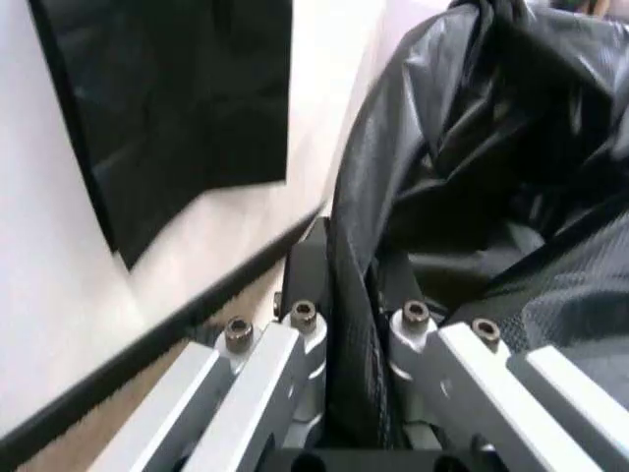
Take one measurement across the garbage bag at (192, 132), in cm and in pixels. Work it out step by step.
Real span ≈ 28.3 cm
Opposite edges: (70, 132), (286, 132)
Span in pixels = 286 - 70 = 216 px
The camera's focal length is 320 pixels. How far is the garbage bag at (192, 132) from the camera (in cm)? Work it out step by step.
Distance from the camera = focal length × real span / span in pixels = 320 × 28.3 / 216 = 41.9 cm
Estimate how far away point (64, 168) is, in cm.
35.6
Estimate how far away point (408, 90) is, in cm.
12.2
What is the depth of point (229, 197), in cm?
55.4
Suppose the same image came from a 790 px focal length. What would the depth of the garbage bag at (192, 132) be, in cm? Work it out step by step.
Distance from the camera = focal length × real span / span in pixels = 790 × 28.3 / 216 = 103.5 cm
